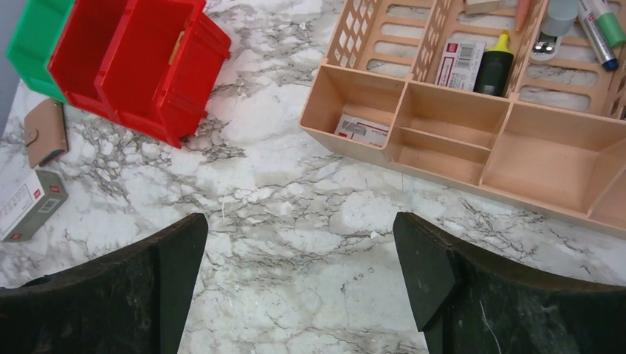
So how far away from us is pixel (198, 50) in this picture in inches? A rough figure will do. Digits only.
=> 16
How far does the camera sit from pixel (590, 209) in inches? A rough figure will do. Digits only.
=> 10
depth from camera for pixel (122, 318)
(Unit: inches) A rough figure will do. Digits only.
=> 3
